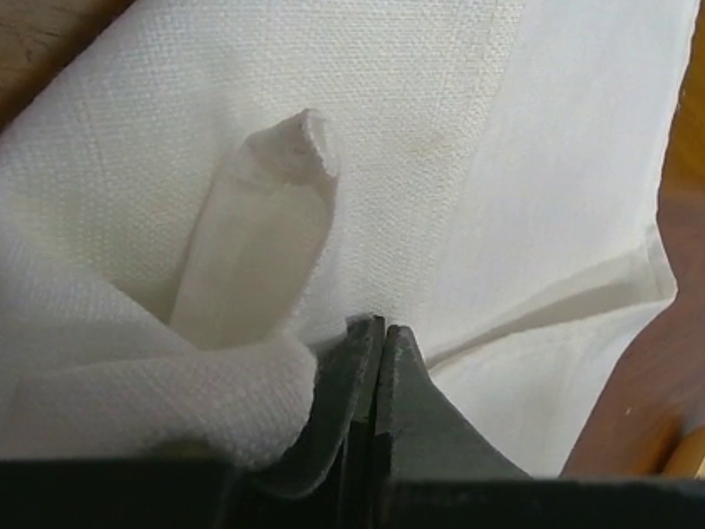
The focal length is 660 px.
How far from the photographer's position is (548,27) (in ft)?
0.537

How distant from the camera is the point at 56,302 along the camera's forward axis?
0.088m

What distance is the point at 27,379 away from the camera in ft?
0.270

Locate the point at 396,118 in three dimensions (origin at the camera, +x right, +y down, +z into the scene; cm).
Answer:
(0.9, -3.0, 13.4)

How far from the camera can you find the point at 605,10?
182 mm

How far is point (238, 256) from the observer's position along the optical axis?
0.113 metres

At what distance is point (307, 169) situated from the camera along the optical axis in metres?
0.118

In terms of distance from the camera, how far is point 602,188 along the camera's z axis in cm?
21.3

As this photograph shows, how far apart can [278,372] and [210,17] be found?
0.055 meters

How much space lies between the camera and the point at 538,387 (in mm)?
212

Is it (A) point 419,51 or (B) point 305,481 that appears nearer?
(B) point 305,481

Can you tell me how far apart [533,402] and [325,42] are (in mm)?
144

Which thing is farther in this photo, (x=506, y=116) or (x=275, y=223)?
(x=506, y=116)

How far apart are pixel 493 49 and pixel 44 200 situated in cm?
10.4

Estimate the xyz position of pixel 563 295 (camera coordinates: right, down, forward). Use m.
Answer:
(0.070, 0.010, 0.212)

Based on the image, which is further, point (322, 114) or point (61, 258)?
point (322, 114)

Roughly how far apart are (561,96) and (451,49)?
55mm
